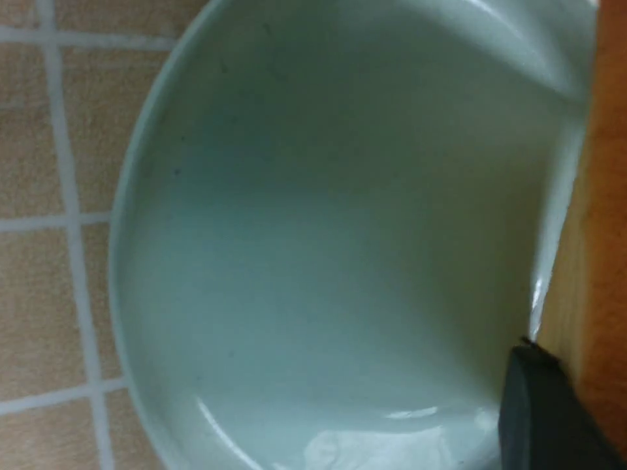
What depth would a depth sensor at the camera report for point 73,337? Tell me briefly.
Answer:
Close to 13.0 centimeters.
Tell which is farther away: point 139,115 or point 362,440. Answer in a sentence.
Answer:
I'd go with point 362,440.
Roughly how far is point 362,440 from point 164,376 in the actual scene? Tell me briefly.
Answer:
Looks like 5.8 centimeters.
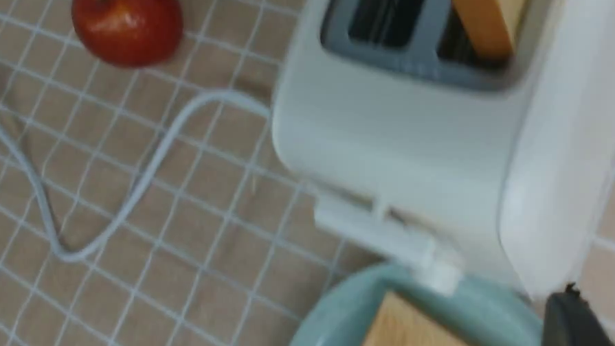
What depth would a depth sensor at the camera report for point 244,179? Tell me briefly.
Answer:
Close to 47.5 centimeters.
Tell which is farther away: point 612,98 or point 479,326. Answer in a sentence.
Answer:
I'd go with point 479,326.
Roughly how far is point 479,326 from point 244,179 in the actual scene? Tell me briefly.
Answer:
Looks like 21.2 centimeters.
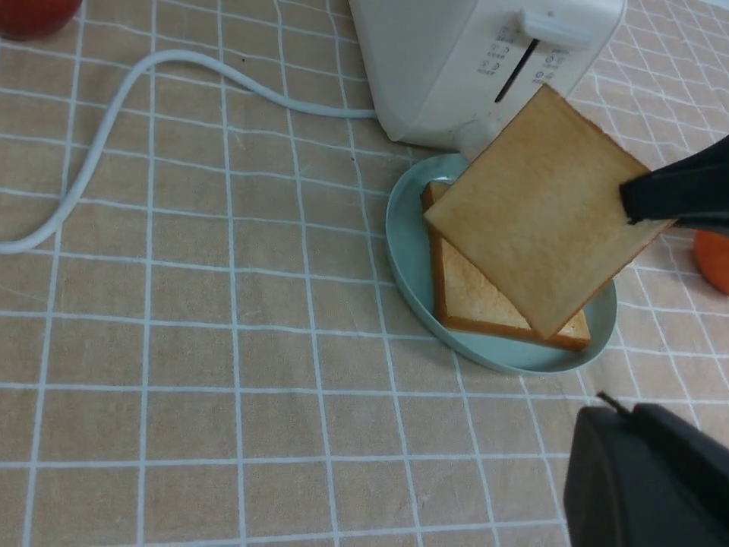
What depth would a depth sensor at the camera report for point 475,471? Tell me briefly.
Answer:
Close to 41.4 centimeters.
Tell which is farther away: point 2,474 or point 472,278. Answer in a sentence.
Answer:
I'd go with point 472,278.
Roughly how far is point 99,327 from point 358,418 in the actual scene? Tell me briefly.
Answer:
Looks like 15.3 centimeters.
